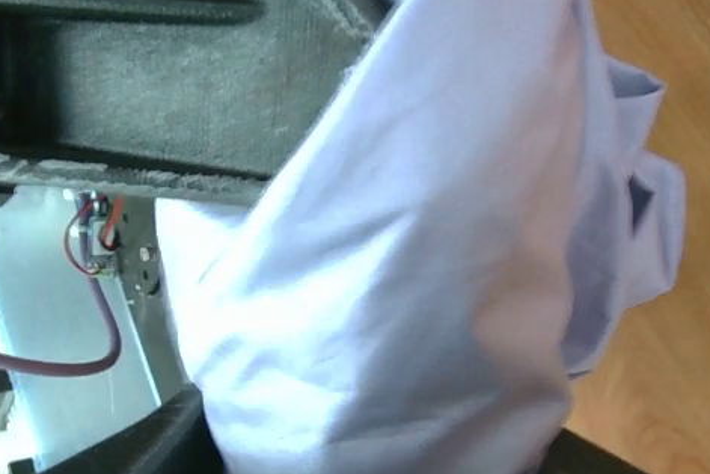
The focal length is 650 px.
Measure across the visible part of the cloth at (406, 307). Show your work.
Real size ≈ 7.3 cm
Opposite edges: (174, 307), (626, 307)
Size in the image = 626 − 174 = 452 px
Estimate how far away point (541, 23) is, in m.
0.071
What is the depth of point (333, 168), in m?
0.074
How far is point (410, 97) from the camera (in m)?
0.071
